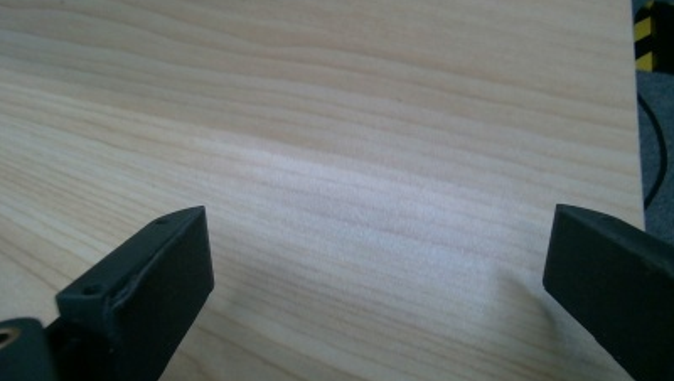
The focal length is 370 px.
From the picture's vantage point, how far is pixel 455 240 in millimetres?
131

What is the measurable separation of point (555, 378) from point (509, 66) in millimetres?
132

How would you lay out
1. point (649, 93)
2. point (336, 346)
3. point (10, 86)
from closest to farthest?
1. point (336, 346)
2. point (10, 86)
3. point (649, 93)

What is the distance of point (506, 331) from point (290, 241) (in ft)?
0.256

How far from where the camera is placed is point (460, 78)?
17.0cm

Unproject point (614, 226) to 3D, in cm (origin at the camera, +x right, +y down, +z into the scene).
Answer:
(5.9, 0.8, 7.6)

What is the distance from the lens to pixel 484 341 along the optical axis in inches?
4.50

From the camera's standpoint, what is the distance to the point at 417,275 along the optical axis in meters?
0.125

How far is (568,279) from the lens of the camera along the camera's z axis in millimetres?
84

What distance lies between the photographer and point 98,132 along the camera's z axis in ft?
0.514

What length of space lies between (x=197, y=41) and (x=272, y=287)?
131mm

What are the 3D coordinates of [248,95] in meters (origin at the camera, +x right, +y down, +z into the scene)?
(-0.039, -0.042, 0.164)

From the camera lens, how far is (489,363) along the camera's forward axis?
0.364 feet

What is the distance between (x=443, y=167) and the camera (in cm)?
14.6

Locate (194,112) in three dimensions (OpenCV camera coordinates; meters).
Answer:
(-0.062, -0.034, 0.160)

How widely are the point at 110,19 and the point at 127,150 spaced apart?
9.1 centimetres

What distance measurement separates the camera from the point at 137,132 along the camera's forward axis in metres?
0.156

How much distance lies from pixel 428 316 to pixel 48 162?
16.0 centimetres

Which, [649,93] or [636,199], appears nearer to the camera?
[636,199]

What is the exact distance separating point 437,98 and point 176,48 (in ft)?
0.421

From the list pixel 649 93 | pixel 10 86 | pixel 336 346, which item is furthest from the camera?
pixel 649 93

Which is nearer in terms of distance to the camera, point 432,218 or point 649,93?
point 432,218

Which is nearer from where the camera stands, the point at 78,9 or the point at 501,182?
the point at 501,182
